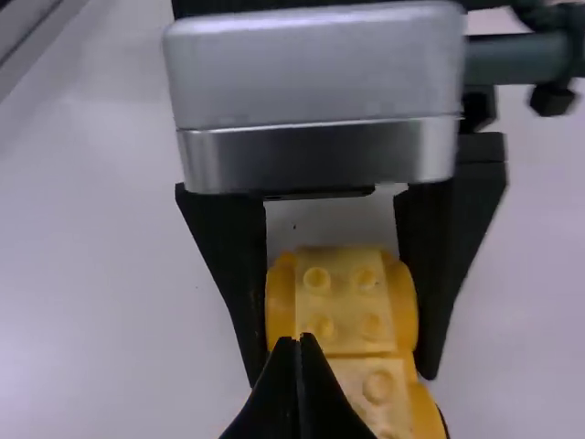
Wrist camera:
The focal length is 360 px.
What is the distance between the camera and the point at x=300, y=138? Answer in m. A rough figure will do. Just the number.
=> 0.07
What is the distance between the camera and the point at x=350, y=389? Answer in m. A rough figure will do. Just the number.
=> 0.11
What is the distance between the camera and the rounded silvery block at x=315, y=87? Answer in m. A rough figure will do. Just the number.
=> 0.07
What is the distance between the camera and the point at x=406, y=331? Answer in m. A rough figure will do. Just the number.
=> 0.12
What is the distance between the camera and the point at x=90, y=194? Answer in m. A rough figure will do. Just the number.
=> 0.21
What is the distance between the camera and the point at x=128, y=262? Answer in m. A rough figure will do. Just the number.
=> 0.18
